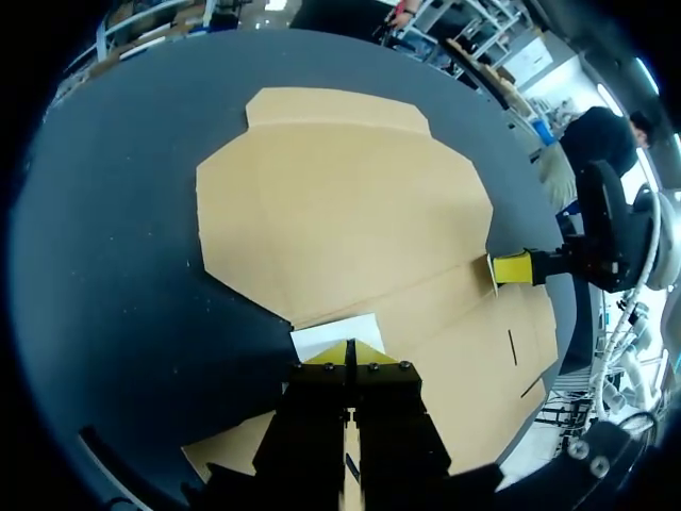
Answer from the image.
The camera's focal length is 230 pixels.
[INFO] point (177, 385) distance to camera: 0.08 m
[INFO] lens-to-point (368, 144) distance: 0.17 m
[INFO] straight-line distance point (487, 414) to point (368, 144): 0.28 m
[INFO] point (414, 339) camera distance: 0.14 m
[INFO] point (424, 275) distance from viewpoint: 0.16 m
